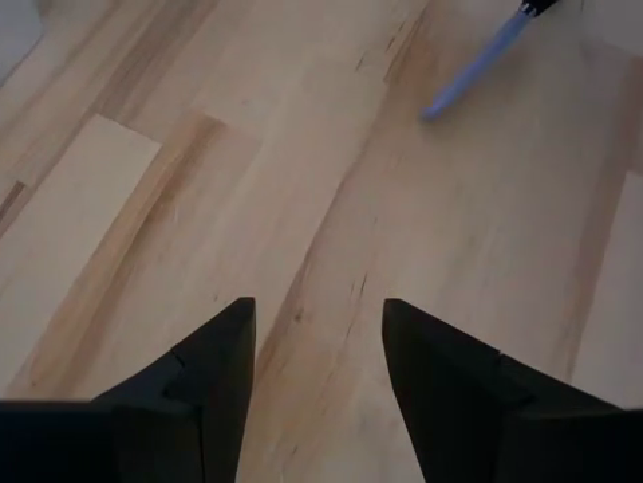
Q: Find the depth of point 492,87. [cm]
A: The camera is 26.1 centimeters from point 492,87.
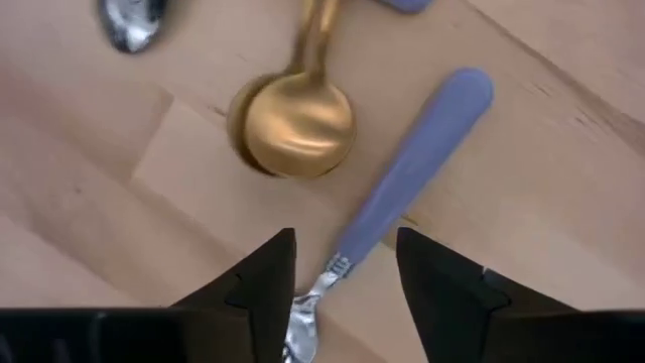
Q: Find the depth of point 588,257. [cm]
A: The camera is 12.6 centimeters from point 588,257.
